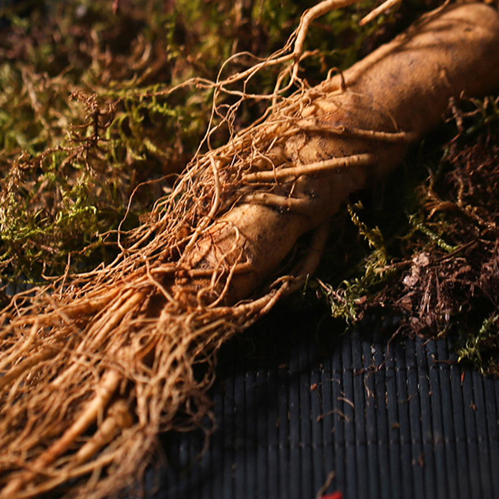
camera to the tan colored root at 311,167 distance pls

approx. 8.6 inches

